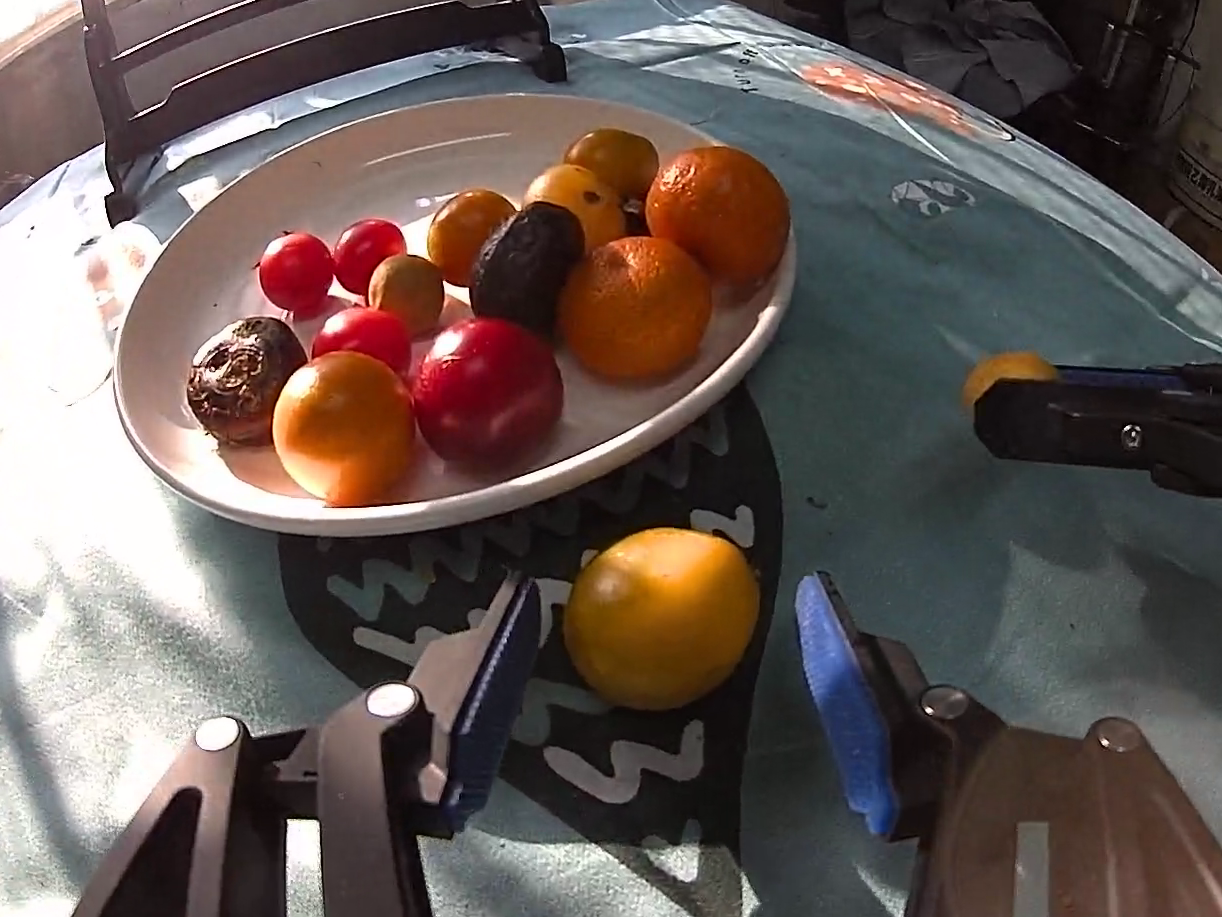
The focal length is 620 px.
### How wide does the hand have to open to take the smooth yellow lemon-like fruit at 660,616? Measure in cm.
Around 4.2 centimetres, I'd say.

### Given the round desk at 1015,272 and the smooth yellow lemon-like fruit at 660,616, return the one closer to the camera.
The smooth yellow lemon-like fruit, it seems.

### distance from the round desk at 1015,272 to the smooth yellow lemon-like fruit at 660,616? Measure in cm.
I'd say 23.9 centimetres.

